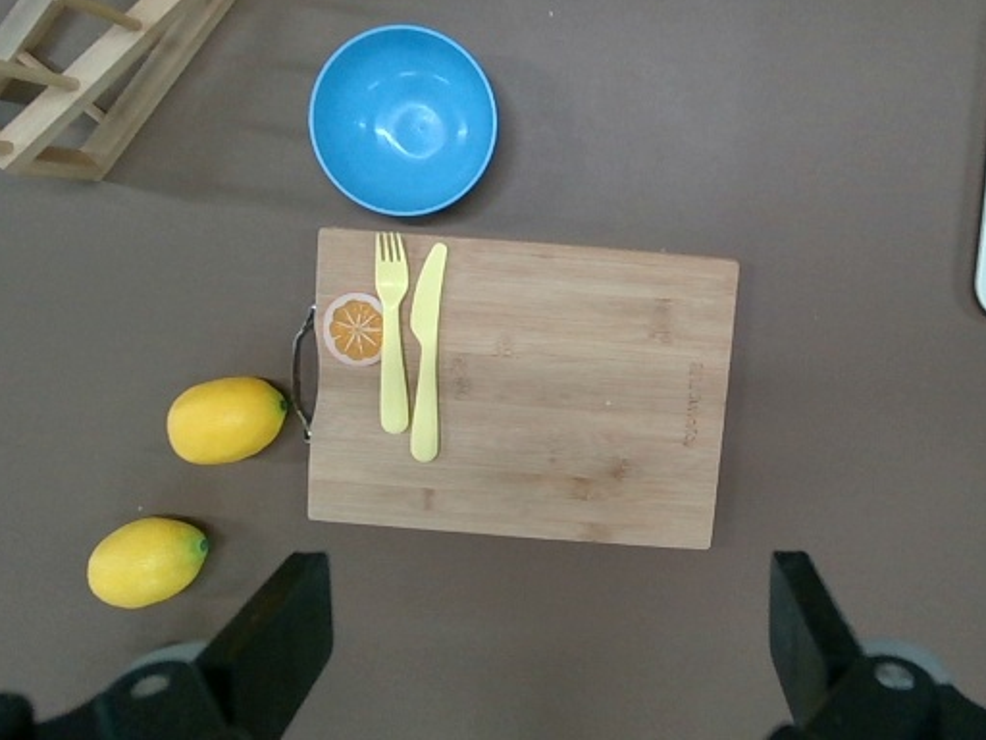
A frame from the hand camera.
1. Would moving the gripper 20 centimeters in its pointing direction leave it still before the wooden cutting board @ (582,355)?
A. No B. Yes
B. Yes
